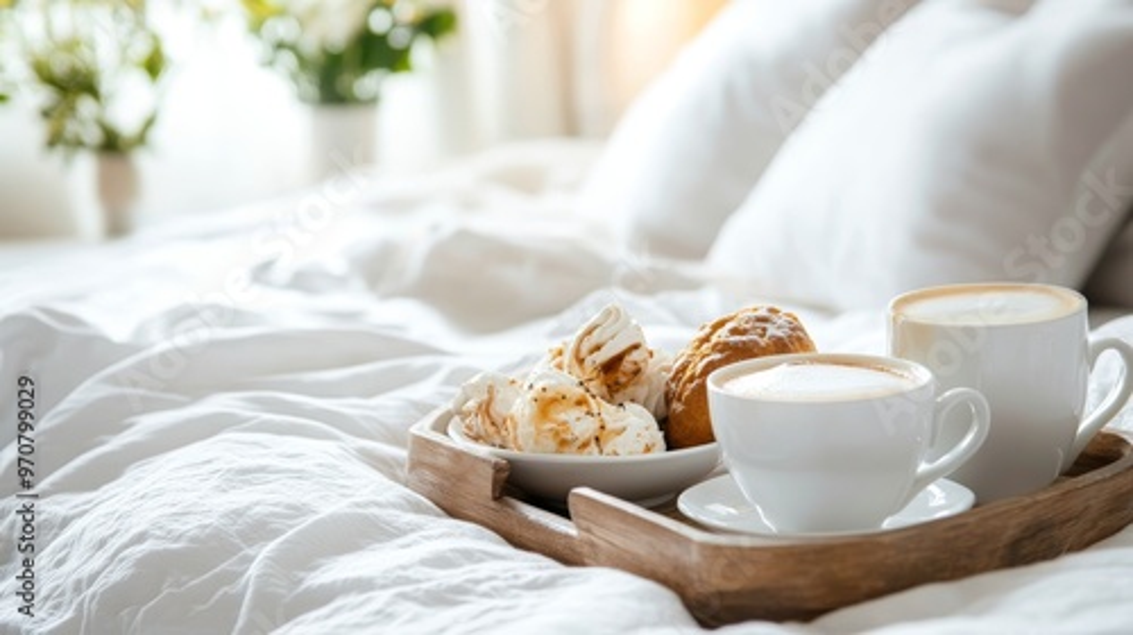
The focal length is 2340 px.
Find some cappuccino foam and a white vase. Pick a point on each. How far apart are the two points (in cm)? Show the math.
Cappuccino foam: at (821, 382), depth ≈ 114.2 cm
White vase: at (116, 191), depth ≈ 292.4 cm
Offset across the image ≈ 71.3 cm
Depth offset = 292.4 − 114.2 = 178.2 cm
Straight-line distance = √(offset across the image² + depth offset²) = √(71.3² + 178.2²) = 191.9 cm
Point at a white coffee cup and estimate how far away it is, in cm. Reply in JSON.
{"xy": [835, 436], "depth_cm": 109.9}
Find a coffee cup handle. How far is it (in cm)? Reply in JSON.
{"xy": [961, 445], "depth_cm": 114.7}
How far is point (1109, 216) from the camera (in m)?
1.645
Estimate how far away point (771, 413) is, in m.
1.107
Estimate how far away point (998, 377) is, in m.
1.183
